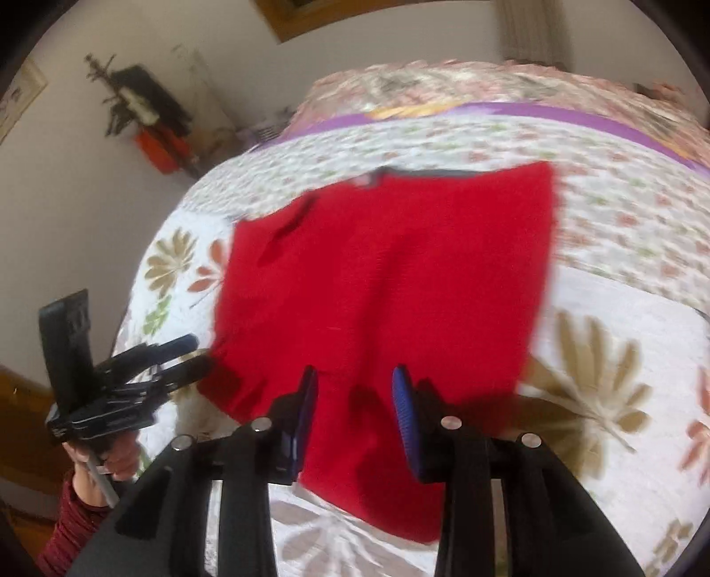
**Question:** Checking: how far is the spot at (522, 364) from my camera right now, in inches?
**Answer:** Its depth is about 6.0 in.

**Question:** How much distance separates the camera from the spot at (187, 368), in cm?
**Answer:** Close to 20.7 cm.

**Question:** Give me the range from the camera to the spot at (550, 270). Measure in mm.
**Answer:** 160 mm.

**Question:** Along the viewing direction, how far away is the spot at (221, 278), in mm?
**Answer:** I'd say 316 mm.

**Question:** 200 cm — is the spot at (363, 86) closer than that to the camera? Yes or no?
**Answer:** yes

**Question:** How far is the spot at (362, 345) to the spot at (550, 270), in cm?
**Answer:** Just about 15.4 cm.

